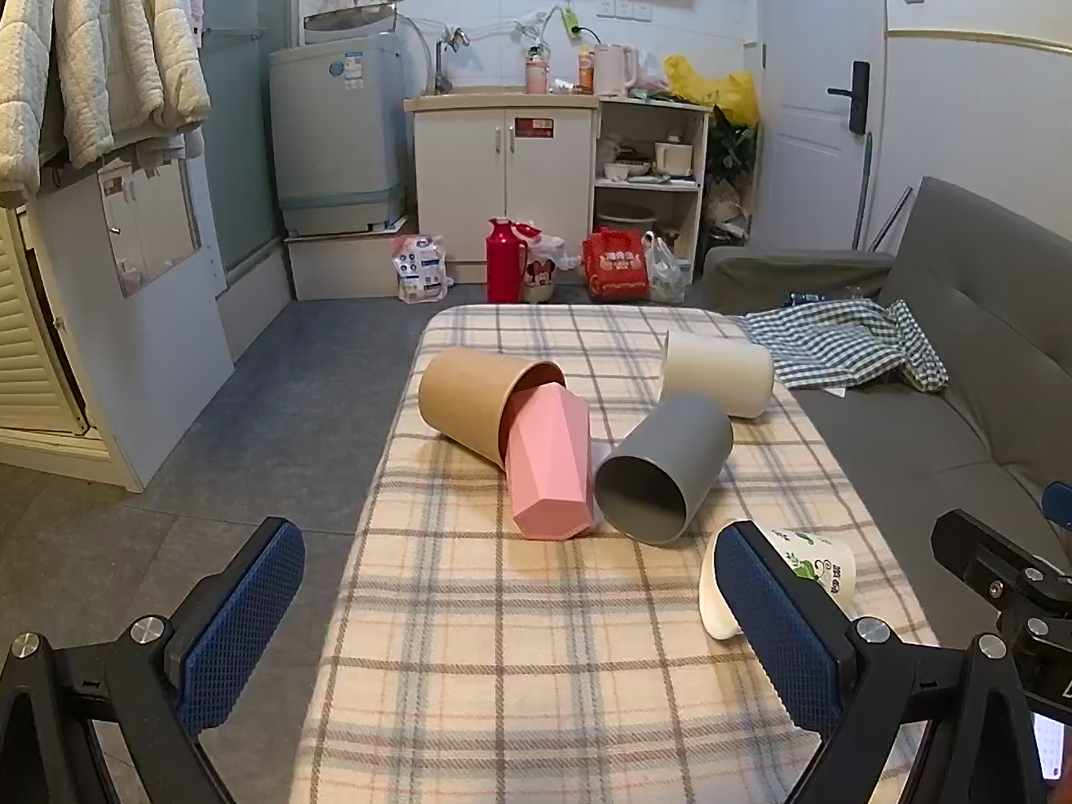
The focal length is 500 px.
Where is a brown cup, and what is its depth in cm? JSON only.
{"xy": [482, 397], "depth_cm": 35.1}
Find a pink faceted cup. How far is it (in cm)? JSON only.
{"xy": [547, 468], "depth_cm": 31.4}
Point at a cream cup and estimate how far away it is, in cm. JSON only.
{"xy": [717, 372], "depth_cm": 40.8}
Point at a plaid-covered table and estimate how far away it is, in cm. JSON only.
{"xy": [509, 679], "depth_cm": 23.9}
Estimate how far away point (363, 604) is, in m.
0.279
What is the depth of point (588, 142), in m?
1.784
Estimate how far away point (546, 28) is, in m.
1.852
